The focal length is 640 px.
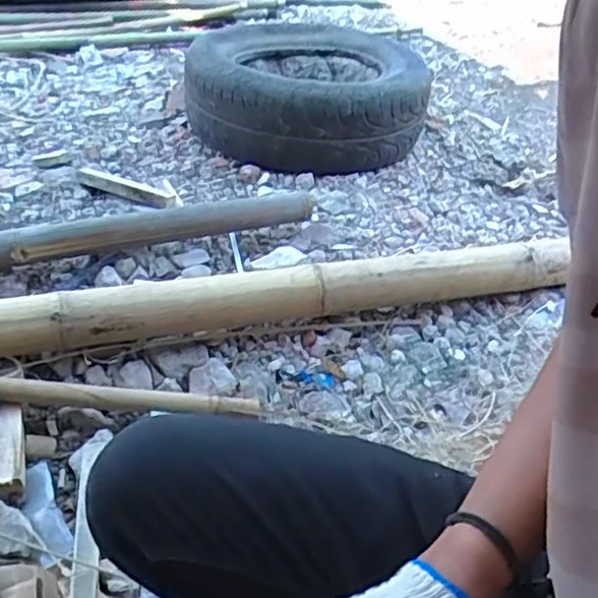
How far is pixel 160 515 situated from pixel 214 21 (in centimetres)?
215.9

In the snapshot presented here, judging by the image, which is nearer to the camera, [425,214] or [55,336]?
[55,336]

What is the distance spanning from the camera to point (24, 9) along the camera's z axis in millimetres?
1959

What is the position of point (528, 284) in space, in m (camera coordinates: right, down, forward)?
(0.422, -0.027, 1.178)

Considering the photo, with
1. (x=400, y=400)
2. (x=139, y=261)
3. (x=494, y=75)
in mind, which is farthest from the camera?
(x=494, y=75)

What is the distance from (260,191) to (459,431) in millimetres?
743

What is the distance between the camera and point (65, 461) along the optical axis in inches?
34.07

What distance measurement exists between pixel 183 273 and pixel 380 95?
62.4 centimetres

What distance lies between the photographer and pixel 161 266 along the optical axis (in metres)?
1.165

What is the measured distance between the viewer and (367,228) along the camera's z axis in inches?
53.32

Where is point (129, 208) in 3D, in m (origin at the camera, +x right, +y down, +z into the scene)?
(-0.349, -0.186, 1.324)

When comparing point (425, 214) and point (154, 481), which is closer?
point (154, 481)

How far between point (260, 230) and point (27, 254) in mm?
433

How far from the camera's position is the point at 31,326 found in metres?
0.895

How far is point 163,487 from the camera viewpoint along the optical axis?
463 mm

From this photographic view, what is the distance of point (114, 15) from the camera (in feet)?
6.622

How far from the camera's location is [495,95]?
2.097 metres

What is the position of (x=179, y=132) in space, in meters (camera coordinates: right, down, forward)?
(-0.303, -0.421, 1.625)

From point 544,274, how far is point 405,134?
0.535m

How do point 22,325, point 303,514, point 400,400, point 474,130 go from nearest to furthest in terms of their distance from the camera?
point 303,514
point 22,325
point 400,400
point 474,130

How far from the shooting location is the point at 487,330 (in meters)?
1.127

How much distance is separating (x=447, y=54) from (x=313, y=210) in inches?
51.13

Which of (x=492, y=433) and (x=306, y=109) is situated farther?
(x=306, y=109)
